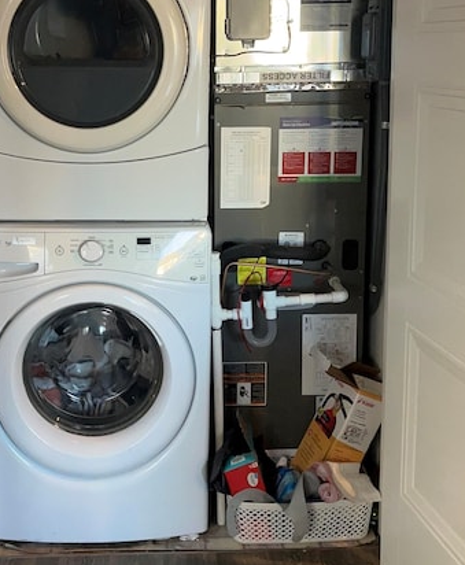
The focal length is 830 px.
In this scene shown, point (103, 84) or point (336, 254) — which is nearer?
point (103, 84)

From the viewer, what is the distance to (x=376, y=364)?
97.2 inches

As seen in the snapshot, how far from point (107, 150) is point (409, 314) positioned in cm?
83

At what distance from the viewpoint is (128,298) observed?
6.83 ft

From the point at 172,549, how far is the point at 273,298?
0.73 meters

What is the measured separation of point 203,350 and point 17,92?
813 millimetres

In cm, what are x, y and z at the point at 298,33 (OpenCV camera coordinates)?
(18, -67, 219)

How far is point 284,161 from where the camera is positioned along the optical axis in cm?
228

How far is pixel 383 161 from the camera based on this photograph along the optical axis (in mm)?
2258

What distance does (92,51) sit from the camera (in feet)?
6.52

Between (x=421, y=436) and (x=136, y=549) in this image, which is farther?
(x=136, y=549)

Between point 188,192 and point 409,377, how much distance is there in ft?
2.30

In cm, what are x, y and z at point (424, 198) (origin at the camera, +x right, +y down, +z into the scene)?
(41, -18, 182)

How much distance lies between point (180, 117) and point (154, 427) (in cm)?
81

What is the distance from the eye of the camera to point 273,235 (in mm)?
2339

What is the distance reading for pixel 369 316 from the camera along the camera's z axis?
8.11ft

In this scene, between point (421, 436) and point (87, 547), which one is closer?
point (421, 436)

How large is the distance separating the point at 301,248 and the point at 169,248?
1.42 feet

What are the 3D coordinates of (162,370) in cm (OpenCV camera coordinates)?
(-19, 23, 222)

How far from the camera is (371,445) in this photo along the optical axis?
249 centimetres

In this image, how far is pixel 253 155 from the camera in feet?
7.42
